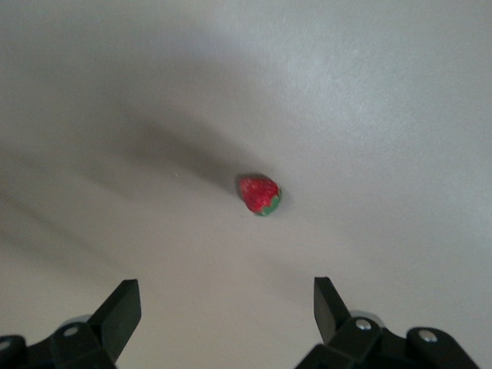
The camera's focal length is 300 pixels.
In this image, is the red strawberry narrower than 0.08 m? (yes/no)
yes

